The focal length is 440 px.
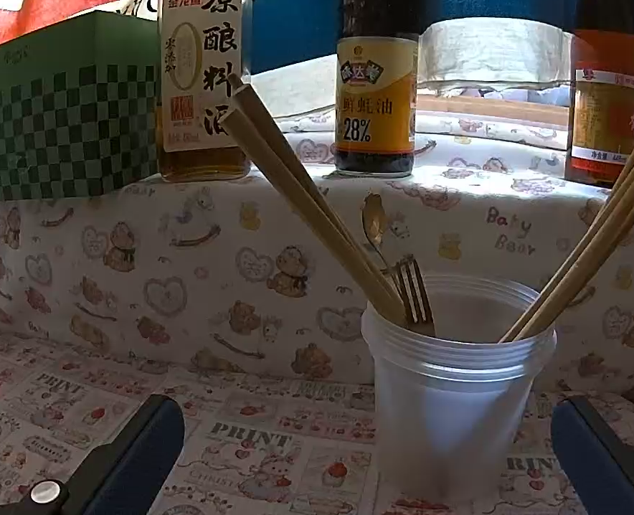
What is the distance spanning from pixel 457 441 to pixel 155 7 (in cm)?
41.4

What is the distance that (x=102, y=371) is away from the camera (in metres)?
0.33

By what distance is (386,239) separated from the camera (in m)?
0.28

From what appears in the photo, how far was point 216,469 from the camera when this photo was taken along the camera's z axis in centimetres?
23.4

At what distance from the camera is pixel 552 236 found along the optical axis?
25.6 centimetres

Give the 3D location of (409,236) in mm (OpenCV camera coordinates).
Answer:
(59, -14, 278)

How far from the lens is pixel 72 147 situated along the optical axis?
10.95 inches

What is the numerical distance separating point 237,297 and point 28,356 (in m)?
0.23

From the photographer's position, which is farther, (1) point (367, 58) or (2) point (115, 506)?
(1) point (367, 58)

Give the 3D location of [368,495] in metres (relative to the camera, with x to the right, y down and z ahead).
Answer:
(0.025, 0.129, 0.213)

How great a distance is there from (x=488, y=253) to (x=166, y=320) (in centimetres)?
24.1

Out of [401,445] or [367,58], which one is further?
[367,58]

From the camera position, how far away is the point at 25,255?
0.34 meters

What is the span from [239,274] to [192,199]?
0.06 metres

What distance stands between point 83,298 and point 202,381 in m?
0.12

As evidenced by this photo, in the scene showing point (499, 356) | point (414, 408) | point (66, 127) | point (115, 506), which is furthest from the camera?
point (66, 127)

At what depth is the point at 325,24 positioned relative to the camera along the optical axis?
309mm

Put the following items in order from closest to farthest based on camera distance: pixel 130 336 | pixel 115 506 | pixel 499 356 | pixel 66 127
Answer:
pixel 115 506 < pixel 499 356 < pixel 66 127 < pixel 130 336

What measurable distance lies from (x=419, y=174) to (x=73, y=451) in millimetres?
313

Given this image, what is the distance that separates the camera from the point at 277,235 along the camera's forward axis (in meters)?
0.29

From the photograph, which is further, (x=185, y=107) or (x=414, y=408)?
(x=185, y=107)

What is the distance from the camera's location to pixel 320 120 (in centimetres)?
35.4

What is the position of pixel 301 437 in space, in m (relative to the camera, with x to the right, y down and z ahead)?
(-0.012, 0.114, 0.264)
